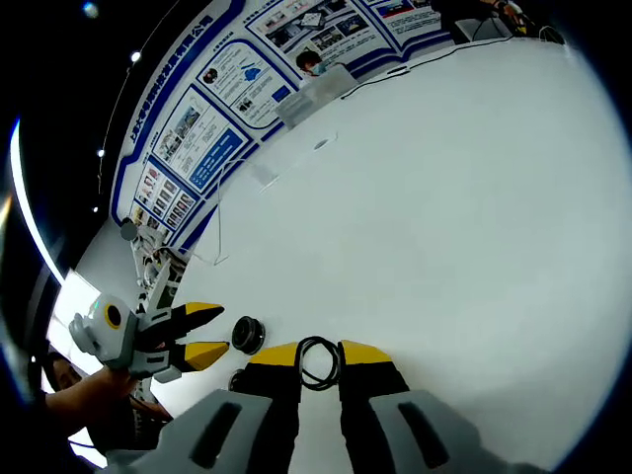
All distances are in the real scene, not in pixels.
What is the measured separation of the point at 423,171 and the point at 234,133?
242.3 centimetres

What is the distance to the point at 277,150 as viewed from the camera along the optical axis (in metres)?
0.807

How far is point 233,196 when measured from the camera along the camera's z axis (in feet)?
2.748

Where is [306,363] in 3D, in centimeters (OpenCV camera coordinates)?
(-1.1, 10.1, 15.6)

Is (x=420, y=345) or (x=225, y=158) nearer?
(x=420, y=345)

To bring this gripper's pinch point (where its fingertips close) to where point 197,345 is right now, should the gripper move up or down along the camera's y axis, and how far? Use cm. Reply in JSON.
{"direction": "down", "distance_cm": 4.1}

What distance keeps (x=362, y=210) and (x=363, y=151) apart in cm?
14.4

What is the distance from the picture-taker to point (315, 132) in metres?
0.593

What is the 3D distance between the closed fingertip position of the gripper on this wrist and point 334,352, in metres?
0.030

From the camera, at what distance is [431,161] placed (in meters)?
0.197

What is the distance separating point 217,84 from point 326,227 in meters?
2.364

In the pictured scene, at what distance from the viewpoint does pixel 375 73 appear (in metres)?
1.525

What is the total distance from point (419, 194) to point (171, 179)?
10.611ft

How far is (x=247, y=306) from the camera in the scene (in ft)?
0.869

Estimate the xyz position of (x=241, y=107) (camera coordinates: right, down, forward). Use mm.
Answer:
(-844, -1474, 1772)

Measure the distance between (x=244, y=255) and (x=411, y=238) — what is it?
0.996 ft

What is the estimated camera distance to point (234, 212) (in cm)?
63.9

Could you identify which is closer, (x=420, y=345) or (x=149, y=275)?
(x=420, y=345)

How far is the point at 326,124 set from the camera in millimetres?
586

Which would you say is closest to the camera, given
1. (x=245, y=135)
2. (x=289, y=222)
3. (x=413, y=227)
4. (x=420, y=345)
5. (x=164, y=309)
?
(x=420, y=345)

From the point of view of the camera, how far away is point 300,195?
361 mm

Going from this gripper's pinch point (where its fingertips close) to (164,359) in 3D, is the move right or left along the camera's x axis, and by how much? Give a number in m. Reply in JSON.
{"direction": "left", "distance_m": 0.165}

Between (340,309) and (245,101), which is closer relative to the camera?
(340,309)

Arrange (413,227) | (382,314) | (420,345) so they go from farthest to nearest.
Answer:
(413,227) > (382,314) > (420,345)

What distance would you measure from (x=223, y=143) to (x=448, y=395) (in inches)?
105.08

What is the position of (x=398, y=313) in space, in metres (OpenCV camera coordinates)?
(0.055, 0.048, 0.134)

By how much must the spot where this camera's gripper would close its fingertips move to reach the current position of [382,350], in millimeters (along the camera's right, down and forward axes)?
(39, 10, 0)
